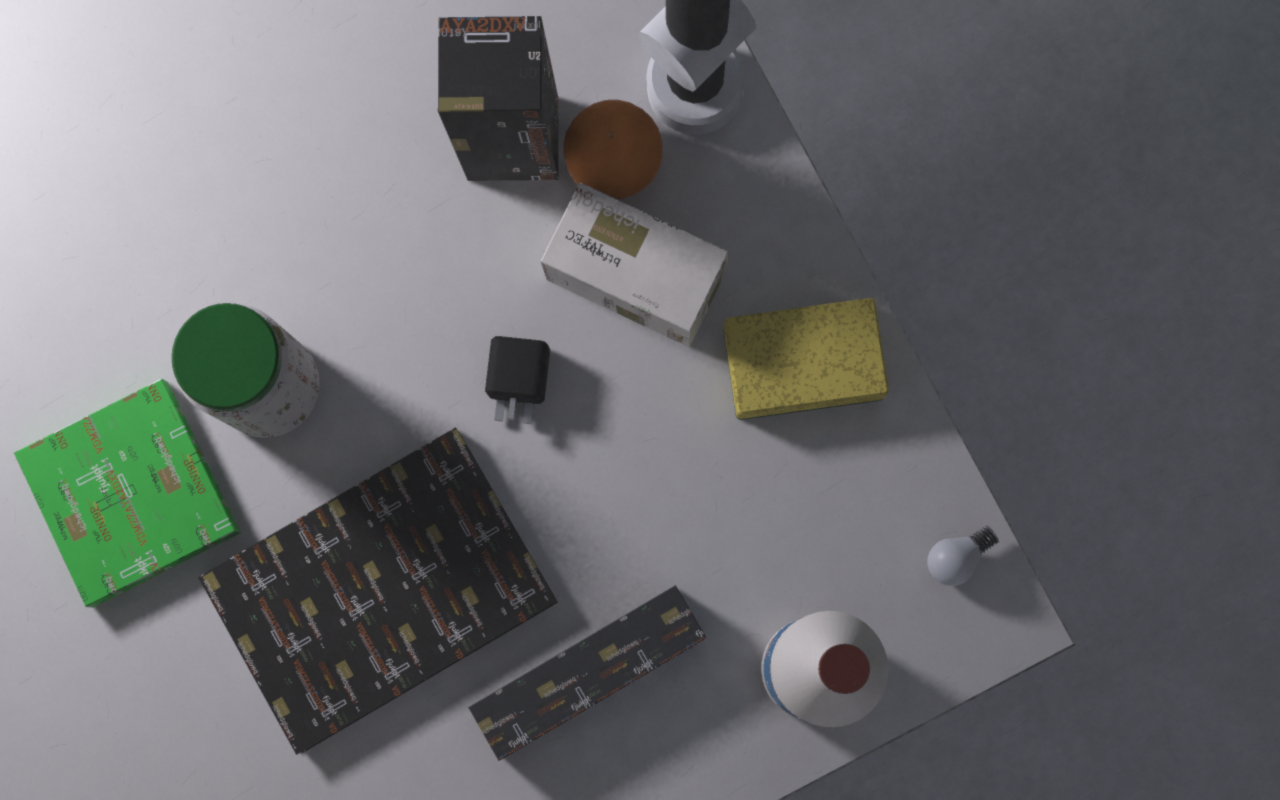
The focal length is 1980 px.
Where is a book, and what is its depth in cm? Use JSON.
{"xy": [377, 590], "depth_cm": 148.4}
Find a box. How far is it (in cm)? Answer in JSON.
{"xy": [634, 264], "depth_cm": 145.8}
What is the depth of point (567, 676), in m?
1.453
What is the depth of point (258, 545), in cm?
149.0
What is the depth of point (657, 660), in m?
1.453
